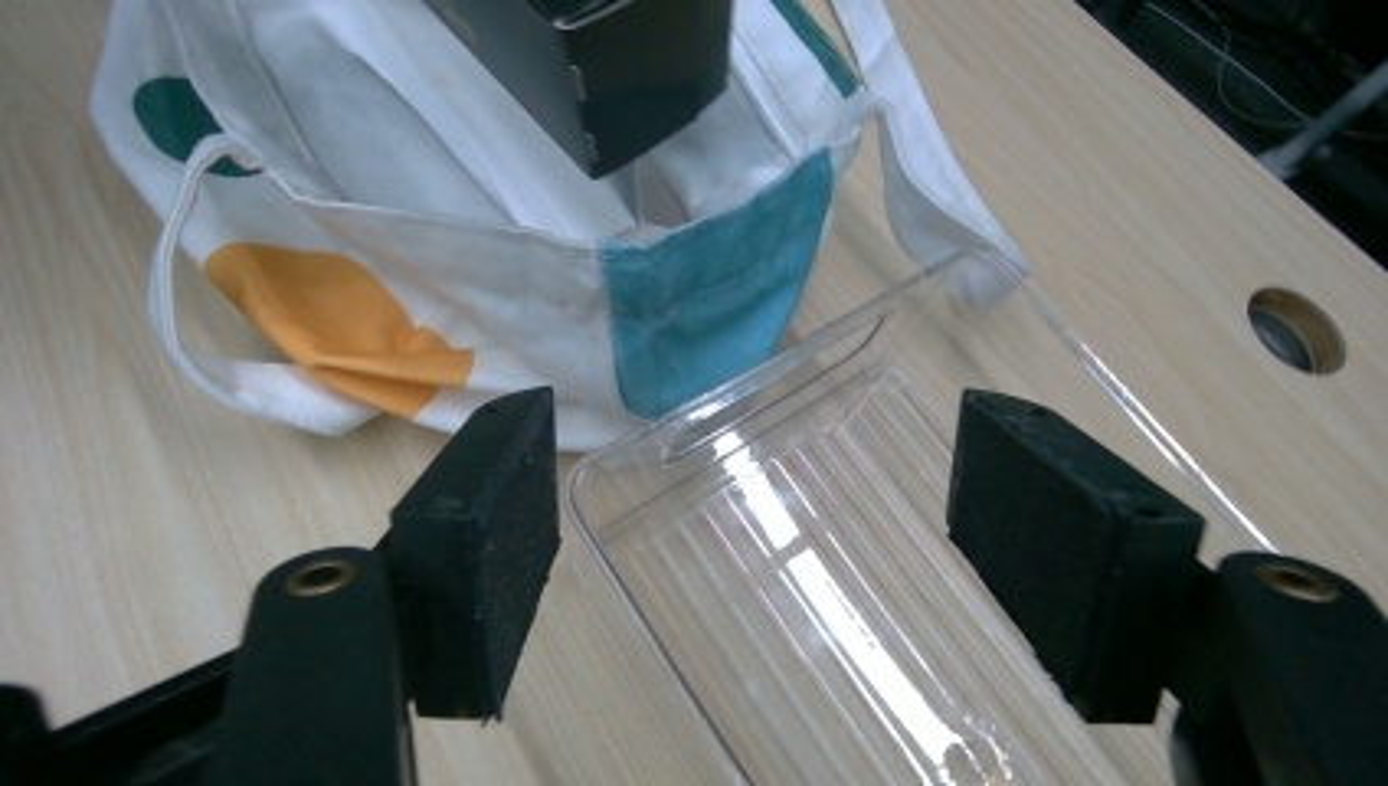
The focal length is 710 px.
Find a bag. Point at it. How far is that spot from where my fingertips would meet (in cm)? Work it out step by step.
Where the fingertips would meet: pixel (748, 433), depth: about 11.2 cm
Bag: pixel (450, 273), depth: about 20.2 cm
Forward = object depth - fingertip depth = 20.2 - 11.2 = 9.0 cm
Right of the fingertips: about -7.8 cm
Down from the fingertips: about -4.0 cm
Distance = sqrt(forward^2 + right^2 + down^2) = sqrt(9.0^2 + (-7.8)^2 + (-4.0)^2) = 12.6 cm
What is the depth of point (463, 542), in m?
0.07
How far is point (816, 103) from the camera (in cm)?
25.6
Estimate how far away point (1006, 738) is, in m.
0.23
